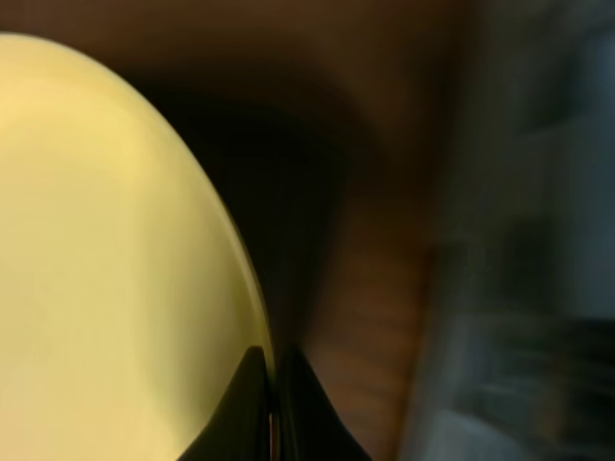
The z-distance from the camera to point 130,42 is 23.4 cm.
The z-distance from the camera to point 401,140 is 23.6 cm.
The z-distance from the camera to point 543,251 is 23.0 cm.
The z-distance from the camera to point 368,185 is 23.2 cm.
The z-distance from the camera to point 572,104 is 24.0 cm.
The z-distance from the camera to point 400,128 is 23.7 cm.
